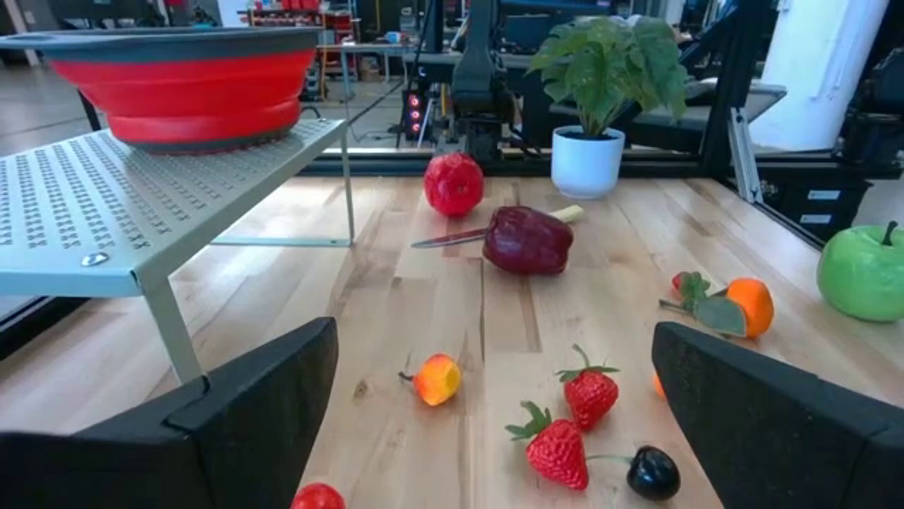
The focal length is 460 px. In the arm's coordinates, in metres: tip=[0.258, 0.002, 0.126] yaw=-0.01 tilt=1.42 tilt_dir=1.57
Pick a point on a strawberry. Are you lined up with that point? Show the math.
Strawberry: at (557, 460)
Where the gripper would land if lowered straight down: below the picture
Error right in the picture ~ 0.040 m
Error up in the picture ~ 0.069 m
Picture right, in the arm's axes = (cos(yaw), sin(yaw)) = (cos(-0.01), sin(-0.01)) = (1.000, -0.010)
Picture up, in the arm's axes = (-sin(yaw), cos(yaw)) = (0.010, 1.000)
Move = error right * picture right + error up * picture up = 0.040 * (1.000, -0.010) + 0.069 * (0.010, 1.000) = (0.041, 0.069) m
Goal = tip + move = (0.258, 0.002) + (0.041, 0.069) = (0.299, 0.071) m
Length of the move = sqrt(0.041**2 + 0.069**2) = 0.080 m
Lined up (within 0.02 m)? 0.080 >= 0.02, so no
